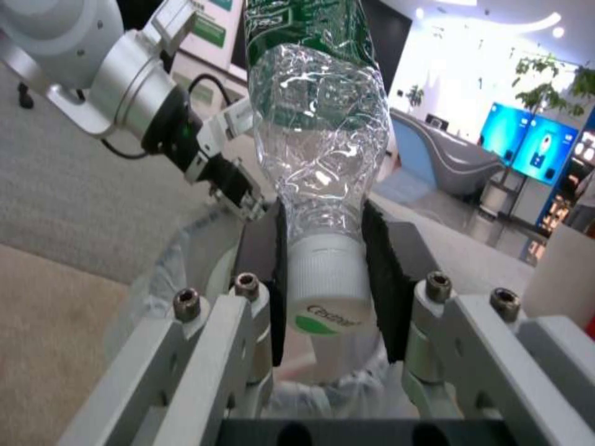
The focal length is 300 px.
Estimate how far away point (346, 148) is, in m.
0.126
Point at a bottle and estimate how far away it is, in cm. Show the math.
Location: (315, 79)
Endpoints: (264, 170), (383, 156)
Apparent size = √((383 − 264)² + (170 − 156)²) = 120 px
Actual size ≈ 5.2 cm
Depth = focal length × actual size ÷ apparent size = 300 × 5.2 ÷ 120 = 13.0 cm
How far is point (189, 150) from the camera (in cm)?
35.6
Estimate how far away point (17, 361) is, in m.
0.560
